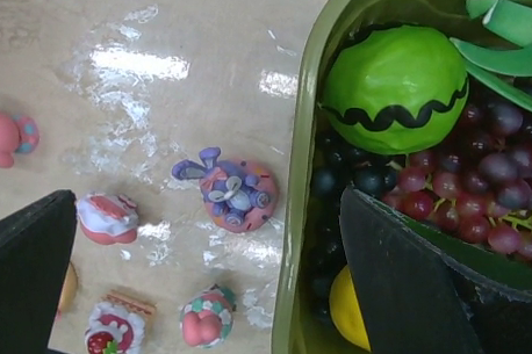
Q: To end up at the yellow fruit at [344, 303], should the purple bunny at [228, 187] be nudged left or right?
A: right
Q: quick one: does the green fruit at [395, 92] move right or left to get to the purple bunny at [228, 187]?
A: left
Q: On screen, relative to the green fruit at [395, 92], is the yellow fruit at [344, 303] up or down?
A: down
